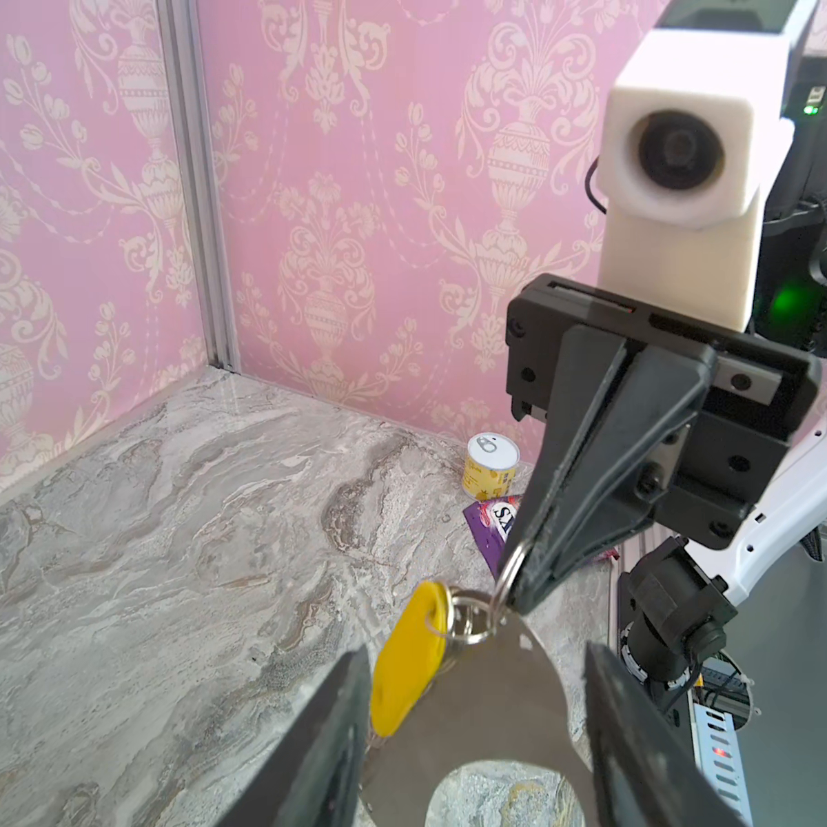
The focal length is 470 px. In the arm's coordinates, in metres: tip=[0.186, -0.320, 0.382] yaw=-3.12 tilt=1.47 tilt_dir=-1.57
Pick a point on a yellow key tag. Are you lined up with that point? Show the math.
Yellow key tag: pixel (404, 662)
Going straight down, the gripper lands: below the image
Offset right in the image ≈ -0.014 m
Offset up in the image ≈ 0.013 m
Image right, in the arm's axes = (cos(yaw), sin(yaw)) = (cos(-3.12), sin(-3.12)) = (-1.000, -0.022)
Image up, in the arm's axes = (-sin(yaw), cos(yaw)) = (0.022, -1.000)
Move = offset right · image right + offset up · image up = -0.014 · (-1.000, -0.022) + 0.013 · (0.022, -1.000) = (0.014, -0.013) m
Goal = tip + move = (0.186, -0.320) + (0.014, -0.013) = (0.200, -0.333) m
Length of the move = √(0.014² + (-0.013)²) = 0.019 m
Lined up (within 0.02 m)? 0.019 < 0.02, so yes
